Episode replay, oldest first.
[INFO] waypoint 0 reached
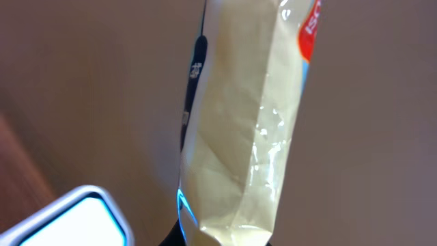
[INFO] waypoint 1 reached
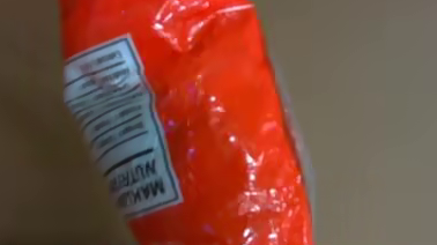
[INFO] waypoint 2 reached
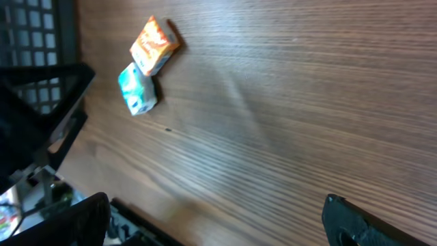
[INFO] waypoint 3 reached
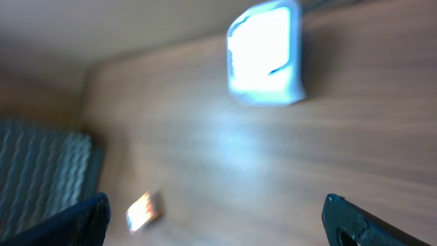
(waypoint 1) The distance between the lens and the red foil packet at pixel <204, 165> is 6.2 cm.
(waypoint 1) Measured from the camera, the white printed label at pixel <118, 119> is 6.5 cm away.
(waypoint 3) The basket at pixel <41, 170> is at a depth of 53.3 cm.
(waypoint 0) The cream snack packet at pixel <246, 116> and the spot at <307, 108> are 23.8 cm apart.
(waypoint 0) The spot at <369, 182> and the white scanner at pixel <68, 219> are 33.7 cm apart.
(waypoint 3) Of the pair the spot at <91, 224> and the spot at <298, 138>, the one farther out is the spot at <298, 138>.
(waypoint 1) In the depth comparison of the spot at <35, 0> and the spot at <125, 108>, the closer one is the spot at <125, 108>.
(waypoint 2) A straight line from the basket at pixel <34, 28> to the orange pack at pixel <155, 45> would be 28.6 cm long.
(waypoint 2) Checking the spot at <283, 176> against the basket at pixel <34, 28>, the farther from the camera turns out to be the basket at pixel <34, 28>.
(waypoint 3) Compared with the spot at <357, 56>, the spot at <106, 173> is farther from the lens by 33.1 cm.
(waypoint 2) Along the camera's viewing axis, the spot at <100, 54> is 43.8 cm out.
